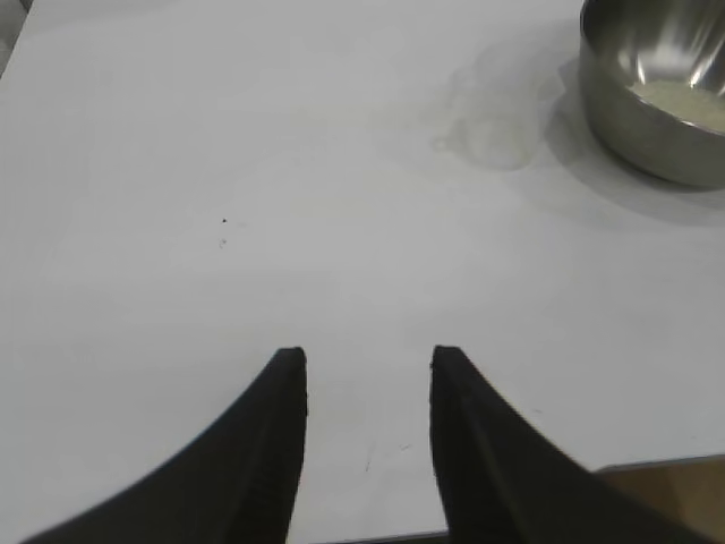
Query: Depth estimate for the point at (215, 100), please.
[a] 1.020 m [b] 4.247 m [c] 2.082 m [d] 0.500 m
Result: d
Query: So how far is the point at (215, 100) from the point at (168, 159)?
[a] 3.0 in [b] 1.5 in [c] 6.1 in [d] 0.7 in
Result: a
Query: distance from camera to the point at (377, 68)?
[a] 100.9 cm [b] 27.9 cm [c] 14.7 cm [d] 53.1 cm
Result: d
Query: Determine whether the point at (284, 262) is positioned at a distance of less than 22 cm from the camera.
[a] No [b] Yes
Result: a
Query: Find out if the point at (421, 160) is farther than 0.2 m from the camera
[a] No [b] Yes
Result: b
